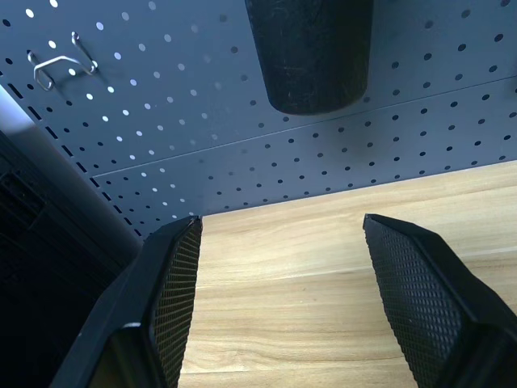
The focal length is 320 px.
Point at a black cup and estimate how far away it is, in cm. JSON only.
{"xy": [311, 48], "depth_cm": 17.0}
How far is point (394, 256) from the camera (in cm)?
8.4
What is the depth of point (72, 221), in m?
0.462
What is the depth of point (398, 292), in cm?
8.1
